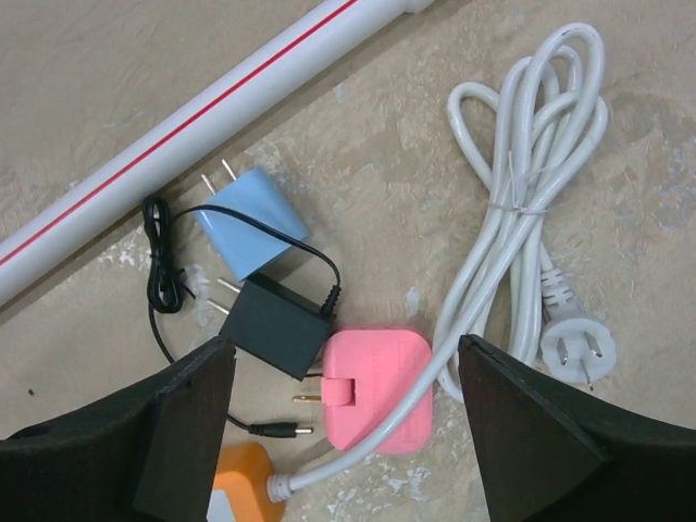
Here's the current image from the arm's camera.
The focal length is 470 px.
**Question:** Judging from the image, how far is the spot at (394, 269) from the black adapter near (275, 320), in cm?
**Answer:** 6.8 centimetres

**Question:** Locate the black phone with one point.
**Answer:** This image doesn't seem to have a black phone in it.

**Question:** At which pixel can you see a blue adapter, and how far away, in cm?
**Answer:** (251, 248), 22.9 centimetres

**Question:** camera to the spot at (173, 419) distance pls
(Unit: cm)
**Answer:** 9.9 centimetres

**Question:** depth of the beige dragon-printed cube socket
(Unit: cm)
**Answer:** The camera can't see the beige dragon-printed cube socket from here.

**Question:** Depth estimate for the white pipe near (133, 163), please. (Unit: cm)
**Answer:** 23.2 centimetres

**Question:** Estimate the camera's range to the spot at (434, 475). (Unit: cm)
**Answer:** 25.7 centimetres

